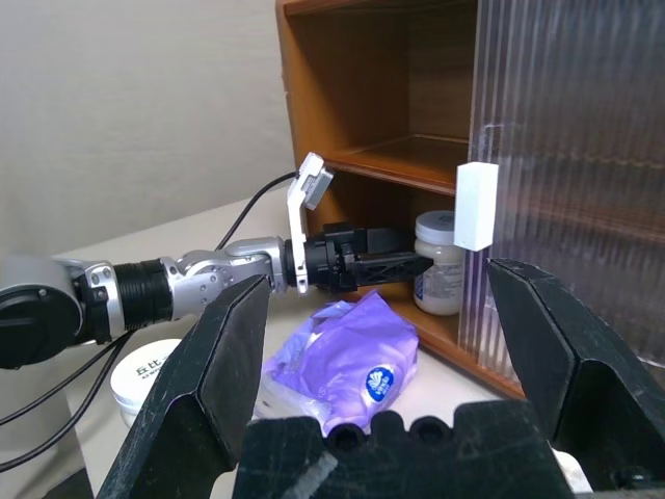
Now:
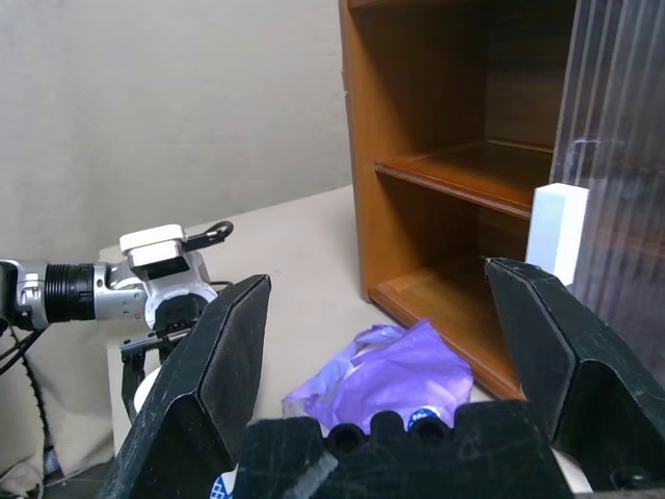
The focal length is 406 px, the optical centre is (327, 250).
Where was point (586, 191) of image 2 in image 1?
[496, 167]
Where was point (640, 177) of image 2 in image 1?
[535, 153]
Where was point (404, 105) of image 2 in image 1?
[338, 104]
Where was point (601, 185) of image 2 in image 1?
[507, 161]
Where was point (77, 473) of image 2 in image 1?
out of view
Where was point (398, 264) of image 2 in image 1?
hidden
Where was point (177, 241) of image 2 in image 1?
moved
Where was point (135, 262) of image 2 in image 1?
moved
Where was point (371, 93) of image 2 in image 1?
[308, 93]
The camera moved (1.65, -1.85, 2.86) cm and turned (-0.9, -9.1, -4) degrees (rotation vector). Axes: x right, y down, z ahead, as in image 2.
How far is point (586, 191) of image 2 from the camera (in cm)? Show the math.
Match in image 1: (496, 167)
Lens distortion: small
Corrected for the turn = (496, 167) rotated by (0.9, 9.1, 4) degrees = (585, 168)
Disparity in y = 168 - 191 = -23 px
Pixels from centre = 168 - 250 = -82 px
Depth = (focal length * move down - pixels from centre * move ahead) / disparity = (406 * (-1.85) - (-82) * 2.86) / (-23) = (-751.1 - (-234.52)) / (-23) = -516.58 / (-23) = 22.5 cm
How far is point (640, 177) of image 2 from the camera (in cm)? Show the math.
Match in image 1: (535, 153)
Lens distortion: too large to triangulate
Depth by eye: about 20.6 cm
